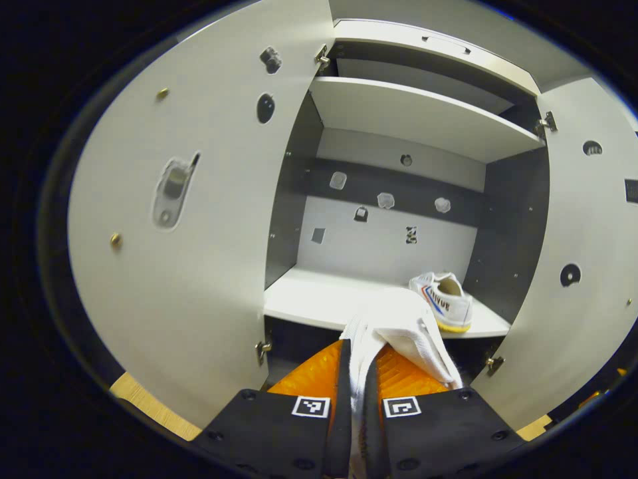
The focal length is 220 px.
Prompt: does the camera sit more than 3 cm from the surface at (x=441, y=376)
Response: yes

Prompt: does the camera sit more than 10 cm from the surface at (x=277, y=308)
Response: yes

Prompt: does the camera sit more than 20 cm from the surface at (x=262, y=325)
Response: yes

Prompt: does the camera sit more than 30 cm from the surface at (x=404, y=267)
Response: yes

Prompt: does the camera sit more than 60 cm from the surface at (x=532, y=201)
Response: no

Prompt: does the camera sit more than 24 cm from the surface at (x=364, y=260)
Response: yes

